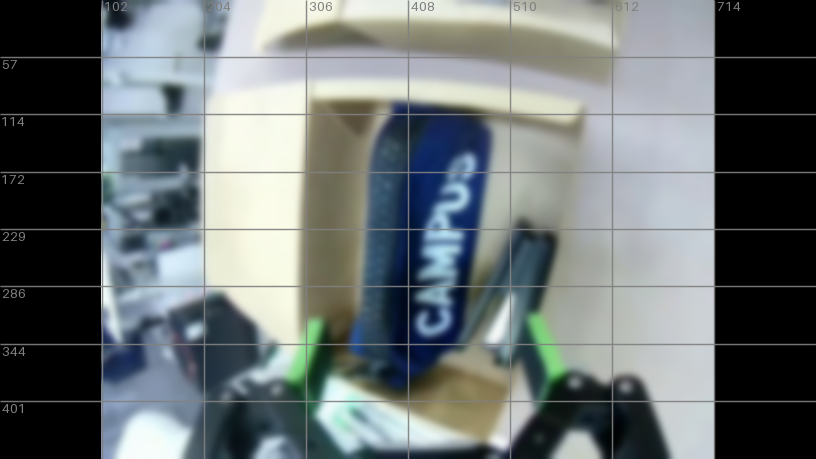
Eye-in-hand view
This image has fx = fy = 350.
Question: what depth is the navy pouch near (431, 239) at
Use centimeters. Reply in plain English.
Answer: Looks like 26.2 cm.

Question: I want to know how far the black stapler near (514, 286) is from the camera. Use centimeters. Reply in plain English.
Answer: Around 24.4 cm.

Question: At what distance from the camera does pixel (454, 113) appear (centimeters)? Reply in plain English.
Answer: Maybe 21.6 cm.

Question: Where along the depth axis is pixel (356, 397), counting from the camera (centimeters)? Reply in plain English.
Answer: It's about 54.0 cm away.

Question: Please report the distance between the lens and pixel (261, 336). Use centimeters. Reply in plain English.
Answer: It's roughly 204.3 cm from the lens.

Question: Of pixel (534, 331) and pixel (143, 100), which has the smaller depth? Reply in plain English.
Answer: It's pixel (534, 331).

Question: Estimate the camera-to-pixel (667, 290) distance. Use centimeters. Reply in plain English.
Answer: Close to 21.3 cm.

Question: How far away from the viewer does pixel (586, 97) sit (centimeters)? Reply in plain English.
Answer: It's roughly 21.8 cm from the lens.

